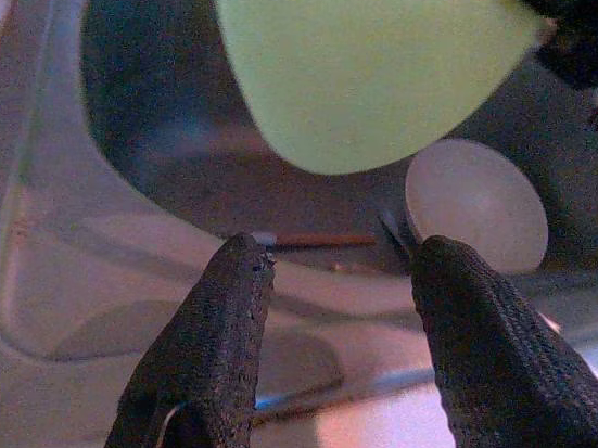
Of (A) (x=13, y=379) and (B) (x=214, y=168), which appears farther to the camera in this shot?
(B) (x=214, y=168)

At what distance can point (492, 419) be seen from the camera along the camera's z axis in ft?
0.215

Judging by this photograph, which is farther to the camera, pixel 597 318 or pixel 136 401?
pixel 597 318

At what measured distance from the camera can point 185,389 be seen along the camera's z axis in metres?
0.060

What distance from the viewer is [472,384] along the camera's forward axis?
0.071 m

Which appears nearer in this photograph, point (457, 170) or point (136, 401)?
point (136, 401)

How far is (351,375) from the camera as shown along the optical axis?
0.119 metres

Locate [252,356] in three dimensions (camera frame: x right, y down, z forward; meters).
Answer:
(-0.008, 0.023, 0.075)

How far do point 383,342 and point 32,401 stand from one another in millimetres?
90

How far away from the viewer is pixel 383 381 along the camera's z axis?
0.120m

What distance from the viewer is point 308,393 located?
112 mm

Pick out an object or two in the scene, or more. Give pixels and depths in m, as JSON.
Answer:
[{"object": "pale grey round plate", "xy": [478, 206], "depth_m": 0.512}, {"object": "thin stick-like utensil", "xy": [318, 241], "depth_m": 0.419}]

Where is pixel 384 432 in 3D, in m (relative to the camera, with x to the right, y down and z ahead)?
(0.023, 0.055, 0.113)

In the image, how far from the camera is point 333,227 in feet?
1.461

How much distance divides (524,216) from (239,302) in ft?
1.629

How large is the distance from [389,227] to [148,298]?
378 mm

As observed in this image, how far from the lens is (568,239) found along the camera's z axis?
474 mm

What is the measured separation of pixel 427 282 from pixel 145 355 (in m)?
0.060
